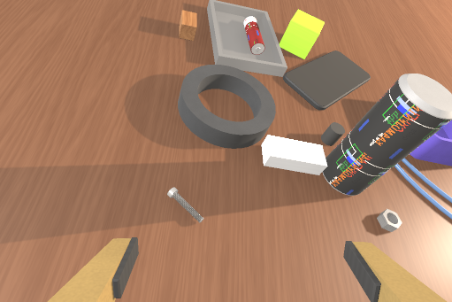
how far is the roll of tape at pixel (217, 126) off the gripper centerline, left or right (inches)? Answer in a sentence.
The off-center distance of the roll of tape from the gripper centerline is 0.4 inches left.
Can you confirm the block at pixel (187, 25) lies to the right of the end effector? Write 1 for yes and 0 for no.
0
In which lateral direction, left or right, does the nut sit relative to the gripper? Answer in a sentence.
To bring the tool in line with the nut, nudge it right.
